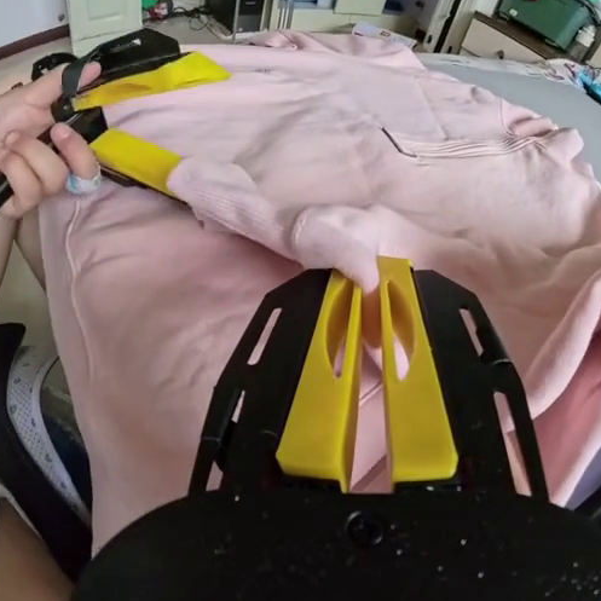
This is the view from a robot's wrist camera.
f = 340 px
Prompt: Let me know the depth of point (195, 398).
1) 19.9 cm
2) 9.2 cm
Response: 1) 19.9 cm

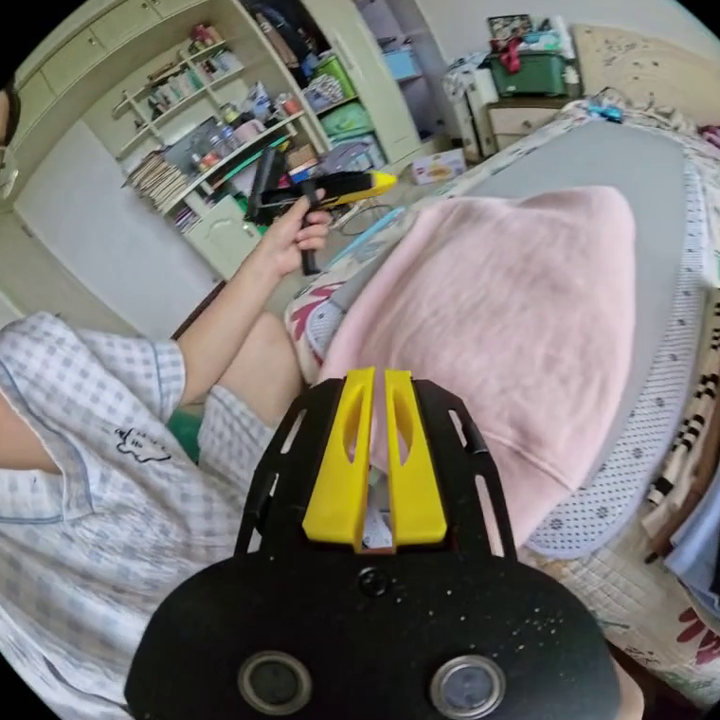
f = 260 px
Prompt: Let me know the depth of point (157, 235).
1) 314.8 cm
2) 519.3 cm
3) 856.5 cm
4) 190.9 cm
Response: 4) 190.9 cm

